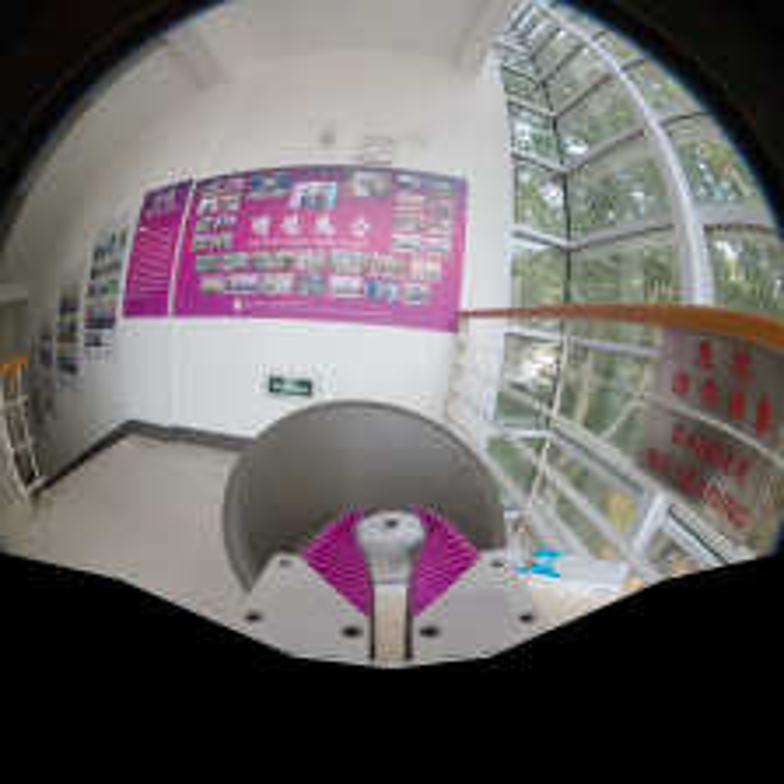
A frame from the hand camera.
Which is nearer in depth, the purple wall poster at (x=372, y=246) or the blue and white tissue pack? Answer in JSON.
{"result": "blue and white tissue pack"}
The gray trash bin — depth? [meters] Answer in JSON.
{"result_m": 0.924}
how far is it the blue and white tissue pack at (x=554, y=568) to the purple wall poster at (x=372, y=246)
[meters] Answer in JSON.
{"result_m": 2.065}
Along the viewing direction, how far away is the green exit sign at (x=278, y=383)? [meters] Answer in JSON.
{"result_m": 2.142}
